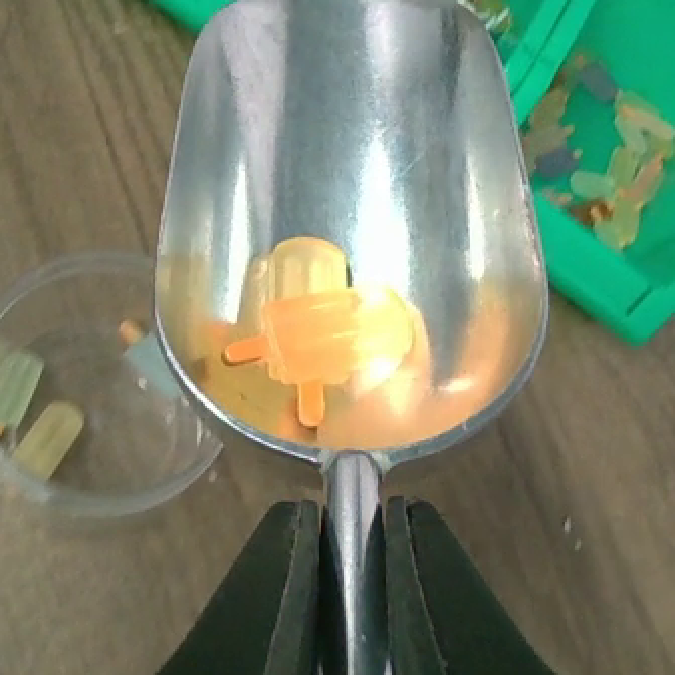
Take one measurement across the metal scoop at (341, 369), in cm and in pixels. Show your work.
True span ≈ 4.8 cm
Edge pixels: (175, 369), (531, 369)
Span in pixels = 531 - 175 = 356 px
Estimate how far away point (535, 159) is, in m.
0.423
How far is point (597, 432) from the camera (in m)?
0.370
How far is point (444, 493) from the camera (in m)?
0.329
